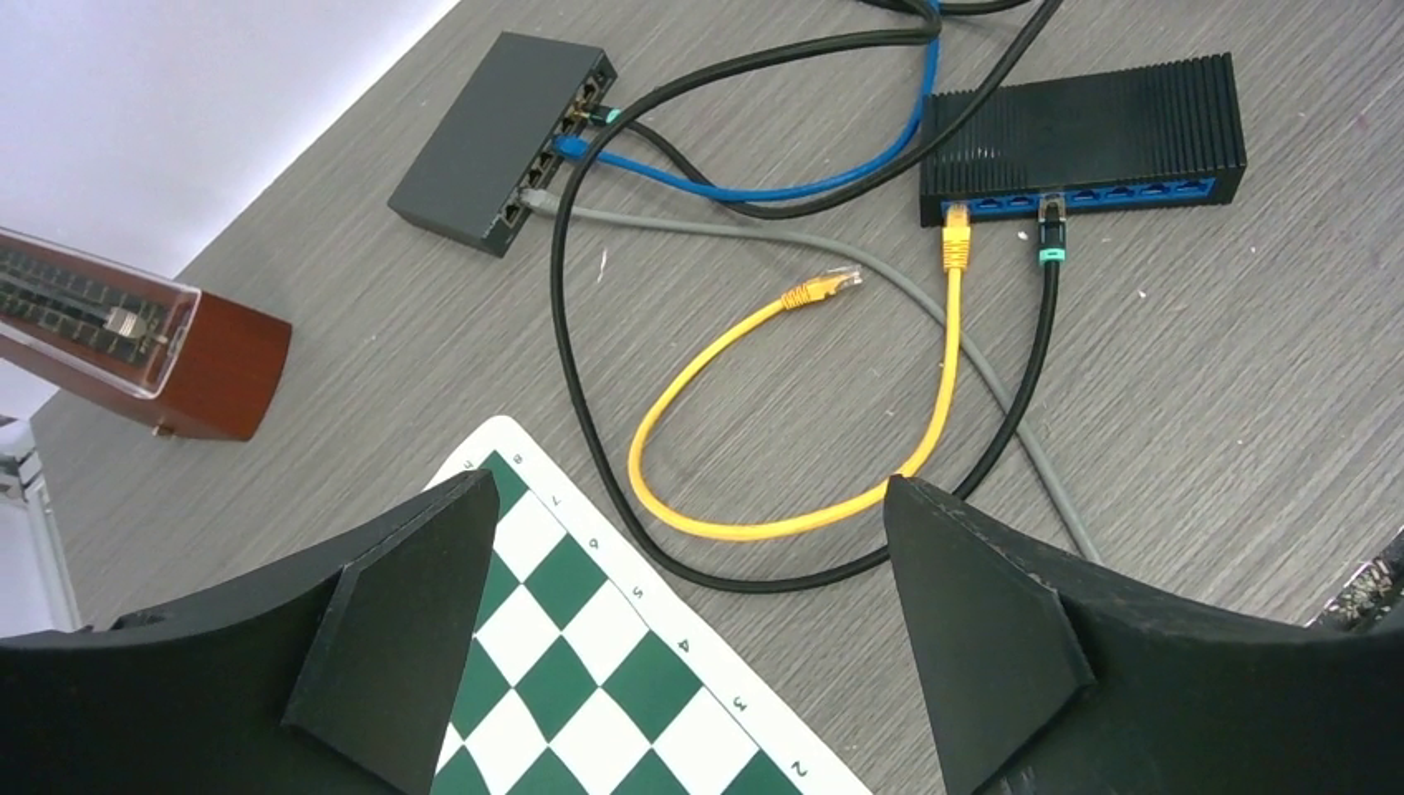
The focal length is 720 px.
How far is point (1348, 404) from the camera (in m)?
0.288
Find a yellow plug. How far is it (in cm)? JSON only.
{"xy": [822, 289], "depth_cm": 37.6}
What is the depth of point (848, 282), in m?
0.376
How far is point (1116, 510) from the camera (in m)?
0.303
